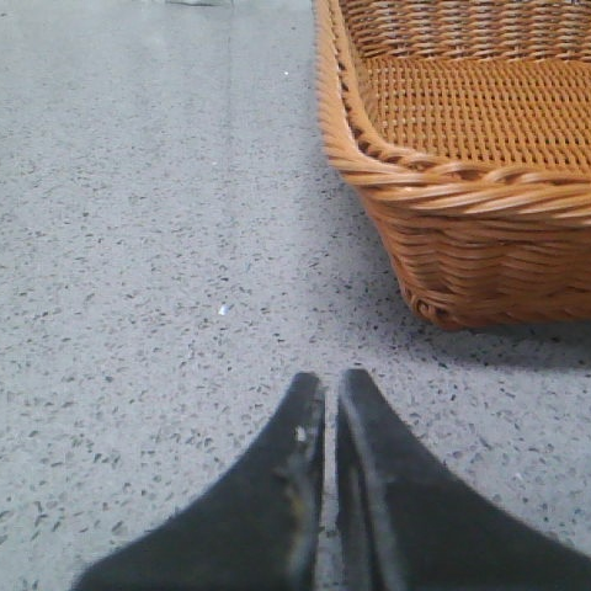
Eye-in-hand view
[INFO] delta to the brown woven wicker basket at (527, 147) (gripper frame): 11 centimeters to the right / 2 centimeters up / 22 centimeters forward
